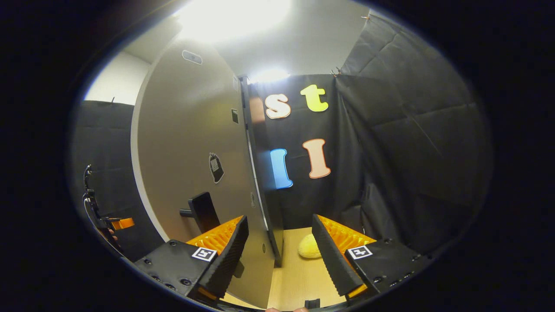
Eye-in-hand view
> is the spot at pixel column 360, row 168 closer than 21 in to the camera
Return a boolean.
False
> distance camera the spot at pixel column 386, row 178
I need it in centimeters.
63.1 cm
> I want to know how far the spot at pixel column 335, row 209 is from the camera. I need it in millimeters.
1001 mm
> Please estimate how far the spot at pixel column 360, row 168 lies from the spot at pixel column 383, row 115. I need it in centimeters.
50.5 cm
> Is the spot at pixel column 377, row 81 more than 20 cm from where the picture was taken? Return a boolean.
True
